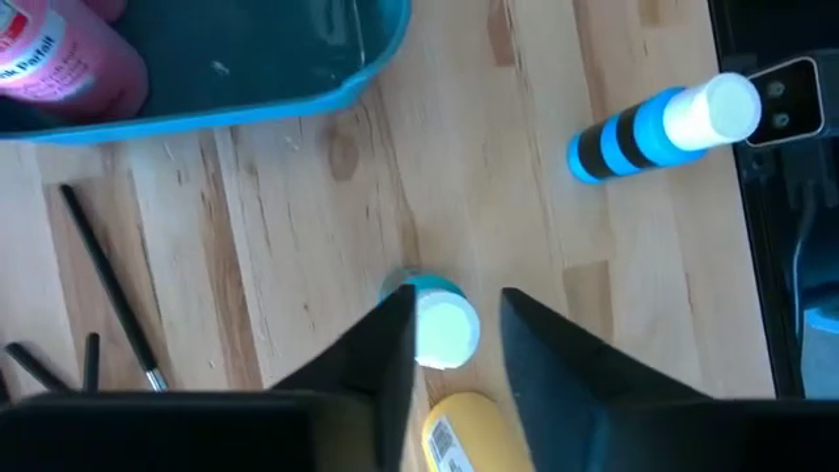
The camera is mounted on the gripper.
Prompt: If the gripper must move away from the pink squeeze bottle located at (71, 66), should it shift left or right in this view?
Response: right

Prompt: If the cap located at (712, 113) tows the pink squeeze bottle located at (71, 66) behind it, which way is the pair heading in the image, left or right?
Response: right

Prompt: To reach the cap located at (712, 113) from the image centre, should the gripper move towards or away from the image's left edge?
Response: away from

